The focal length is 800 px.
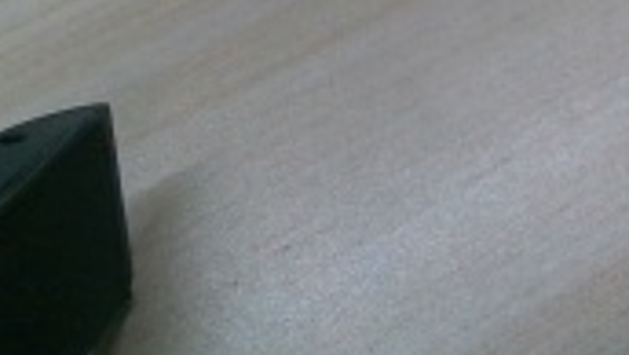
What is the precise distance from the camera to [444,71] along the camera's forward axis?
4.37 inches

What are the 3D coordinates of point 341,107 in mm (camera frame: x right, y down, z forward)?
(4, -10, 111)

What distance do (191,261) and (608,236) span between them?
5.4 centimetres

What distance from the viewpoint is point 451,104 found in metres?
0.11

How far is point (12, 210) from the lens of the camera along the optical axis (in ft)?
0.24

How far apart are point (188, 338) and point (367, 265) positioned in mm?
24

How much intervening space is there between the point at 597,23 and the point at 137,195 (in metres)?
0.07

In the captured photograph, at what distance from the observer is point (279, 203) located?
4.26 inches

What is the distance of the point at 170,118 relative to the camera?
11.4 centimetres

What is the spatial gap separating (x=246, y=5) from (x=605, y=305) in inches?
2.59

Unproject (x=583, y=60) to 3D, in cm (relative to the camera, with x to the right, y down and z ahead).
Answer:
(3.8, -1.7, 10.8)

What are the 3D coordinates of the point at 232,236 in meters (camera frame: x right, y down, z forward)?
(-0.010, 0.007, 0.108)

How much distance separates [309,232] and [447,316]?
21 mm

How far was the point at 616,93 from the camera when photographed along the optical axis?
106mm

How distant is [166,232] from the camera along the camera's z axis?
0.11 m

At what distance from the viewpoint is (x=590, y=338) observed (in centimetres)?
9.7

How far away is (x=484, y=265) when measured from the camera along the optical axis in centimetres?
10.1

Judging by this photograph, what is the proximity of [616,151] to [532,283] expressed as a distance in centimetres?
2.2
